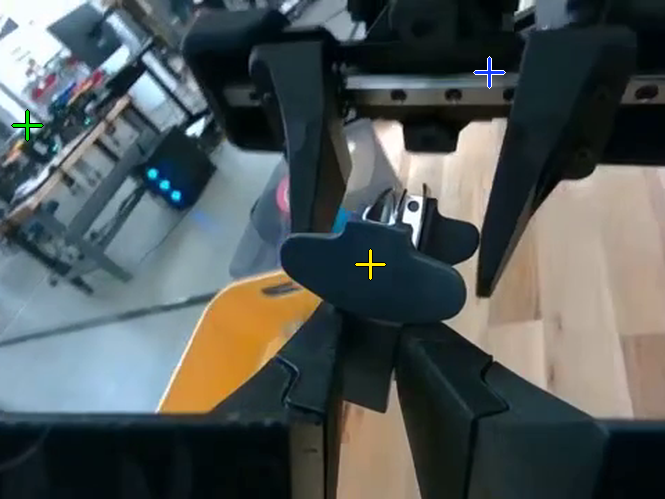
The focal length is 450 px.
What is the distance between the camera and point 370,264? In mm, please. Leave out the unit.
85
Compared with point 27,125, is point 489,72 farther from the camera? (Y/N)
N
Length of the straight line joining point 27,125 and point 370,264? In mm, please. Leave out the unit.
4497
